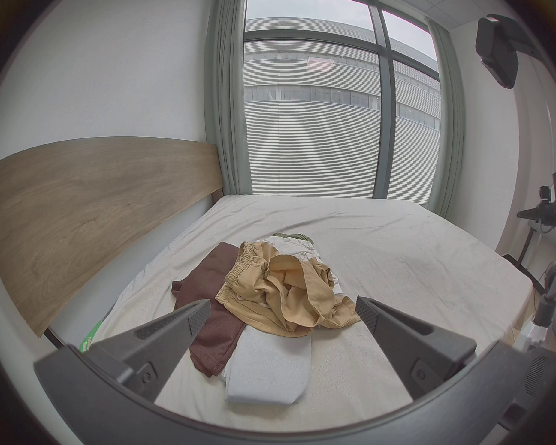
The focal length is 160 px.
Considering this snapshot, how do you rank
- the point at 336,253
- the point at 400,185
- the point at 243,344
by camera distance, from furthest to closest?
the point at 400,185 > the point at 336,253 > the point at 243,344

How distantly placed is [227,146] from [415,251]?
1.461 metres

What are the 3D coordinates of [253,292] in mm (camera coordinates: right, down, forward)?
(-53, 148, 311)

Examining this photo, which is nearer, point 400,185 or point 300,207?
point 300,207

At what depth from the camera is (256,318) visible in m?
0.305

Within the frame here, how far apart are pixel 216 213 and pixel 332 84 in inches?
61.66

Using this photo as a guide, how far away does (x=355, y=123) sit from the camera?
4.169ft

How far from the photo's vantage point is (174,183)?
70.9 centimetres

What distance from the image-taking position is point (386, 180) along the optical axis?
1354 millimetres

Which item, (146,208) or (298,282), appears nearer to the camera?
(298,282)

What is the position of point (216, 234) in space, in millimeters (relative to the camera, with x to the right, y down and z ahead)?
(-295, 55, 719)

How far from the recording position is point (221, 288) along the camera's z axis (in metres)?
0.338

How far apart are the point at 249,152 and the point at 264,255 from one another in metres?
1.228

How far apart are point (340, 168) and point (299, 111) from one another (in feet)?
2.209

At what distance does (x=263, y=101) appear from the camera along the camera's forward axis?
1214 millimetres

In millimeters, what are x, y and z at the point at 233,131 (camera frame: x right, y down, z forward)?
(-366, -751, 1149)

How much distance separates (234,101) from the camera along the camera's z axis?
3.411 feet

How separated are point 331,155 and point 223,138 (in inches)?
39.65

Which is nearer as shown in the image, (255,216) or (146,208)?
(146,208)

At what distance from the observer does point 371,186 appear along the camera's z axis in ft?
4.957

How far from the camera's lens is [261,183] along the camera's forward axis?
148.1 centimetres

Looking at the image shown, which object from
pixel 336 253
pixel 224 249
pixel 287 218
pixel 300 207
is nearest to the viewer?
pixel 224 249

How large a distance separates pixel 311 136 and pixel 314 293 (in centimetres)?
142.7
